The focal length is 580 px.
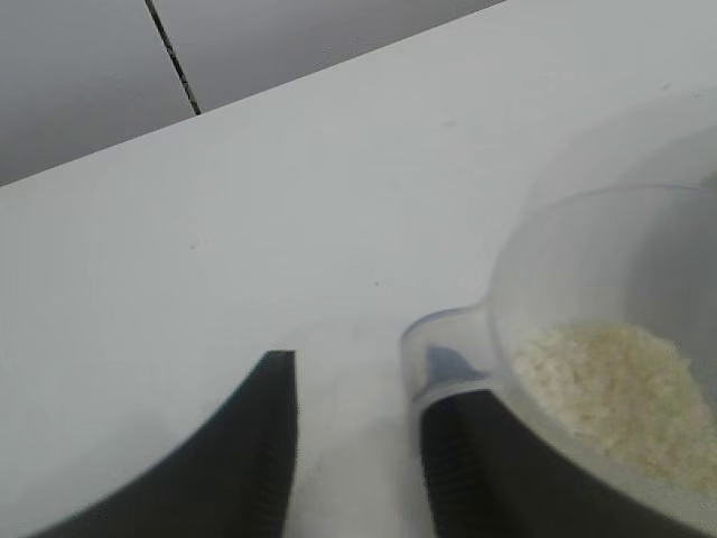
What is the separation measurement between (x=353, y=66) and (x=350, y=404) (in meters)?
0.25

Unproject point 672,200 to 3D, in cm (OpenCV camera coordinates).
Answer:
(13.1, -2.3, 24.8)

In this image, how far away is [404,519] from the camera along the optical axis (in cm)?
17.6

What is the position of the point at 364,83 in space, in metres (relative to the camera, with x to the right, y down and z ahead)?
(-0.001, -0.108, 0.367)

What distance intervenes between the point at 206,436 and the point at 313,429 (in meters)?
0.12

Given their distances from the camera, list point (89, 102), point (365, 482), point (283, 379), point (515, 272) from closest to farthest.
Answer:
point (283, 379), point (365, 482), point (515, 272), point (89, 102)

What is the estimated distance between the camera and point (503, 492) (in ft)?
0.23

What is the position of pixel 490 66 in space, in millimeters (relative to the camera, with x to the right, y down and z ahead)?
(76, -114, 354)

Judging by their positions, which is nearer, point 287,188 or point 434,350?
point 434,350

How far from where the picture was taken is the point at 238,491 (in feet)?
0.23

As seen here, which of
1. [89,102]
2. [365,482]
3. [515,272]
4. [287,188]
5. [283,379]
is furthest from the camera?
[89,102]

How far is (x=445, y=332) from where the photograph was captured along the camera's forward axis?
221 mm

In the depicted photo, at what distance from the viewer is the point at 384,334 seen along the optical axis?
22.5 centimetres

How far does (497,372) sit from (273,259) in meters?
0.12

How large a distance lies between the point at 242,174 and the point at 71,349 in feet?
0.41

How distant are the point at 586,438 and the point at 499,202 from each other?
11.5cm

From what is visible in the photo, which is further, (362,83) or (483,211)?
(362,83)

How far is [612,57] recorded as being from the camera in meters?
0.34

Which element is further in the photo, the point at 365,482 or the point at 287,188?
the point at 287,188

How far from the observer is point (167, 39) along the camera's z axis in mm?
393

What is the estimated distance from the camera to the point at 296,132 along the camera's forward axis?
33.9cm

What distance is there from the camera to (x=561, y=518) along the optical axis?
6.4 cm

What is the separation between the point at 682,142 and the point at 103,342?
0.28 m
